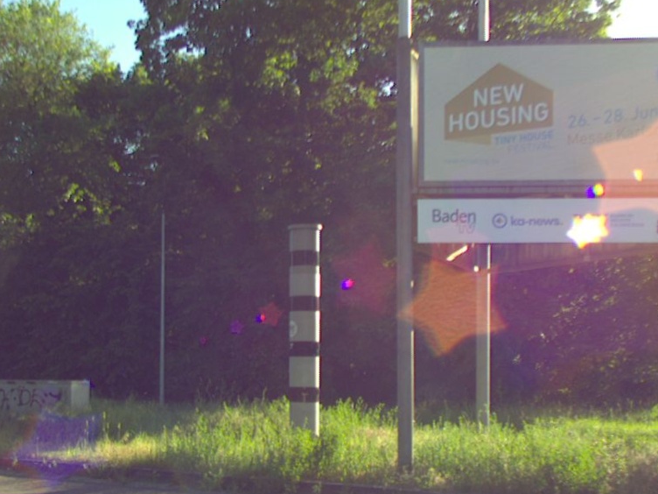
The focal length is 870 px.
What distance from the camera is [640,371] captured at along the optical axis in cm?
2740

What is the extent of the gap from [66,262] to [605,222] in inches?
1047

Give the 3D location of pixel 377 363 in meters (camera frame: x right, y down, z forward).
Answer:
(1.46, 3.61, 28.52)

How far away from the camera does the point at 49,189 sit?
33.4 metres

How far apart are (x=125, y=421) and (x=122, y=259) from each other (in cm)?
1985

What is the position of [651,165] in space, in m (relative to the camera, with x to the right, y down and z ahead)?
(3.21, -0.77, 9.93)

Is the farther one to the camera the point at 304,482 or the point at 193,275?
the point at 193,275

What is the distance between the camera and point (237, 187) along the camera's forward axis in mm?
32809

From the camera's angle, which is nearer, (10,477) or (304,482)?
(304,482)

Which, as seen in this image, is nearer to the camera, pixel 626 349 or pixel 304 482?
pixel 304 482

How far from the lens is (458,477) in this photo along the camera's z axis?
8972 mm

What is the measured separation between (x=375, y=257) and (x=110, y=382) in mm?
10080

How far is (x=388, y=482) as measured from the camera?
8.97m

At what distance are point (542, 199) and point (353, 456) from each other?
10.6ft

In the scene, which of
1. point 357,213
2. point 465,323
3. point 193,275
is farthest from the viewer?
point 193,275

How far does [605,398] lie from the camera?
27896 mm

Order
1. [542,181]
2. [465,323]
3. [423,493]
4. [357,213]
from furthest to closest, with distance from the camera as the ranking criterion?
[465,323] → [357,213] → [542,181] → [423,493]

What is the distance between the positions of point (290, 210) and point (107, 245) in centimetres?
721

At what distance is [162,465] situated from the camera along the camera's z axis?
9969 millimetres

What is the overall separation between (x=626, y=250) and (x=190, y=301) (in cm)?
2177

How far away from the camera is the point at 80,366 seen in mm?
30937

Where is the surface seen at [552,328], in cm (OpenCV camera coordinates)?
(664, 249, 2843)

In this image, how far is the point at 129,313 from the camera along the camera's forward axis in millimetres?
32377
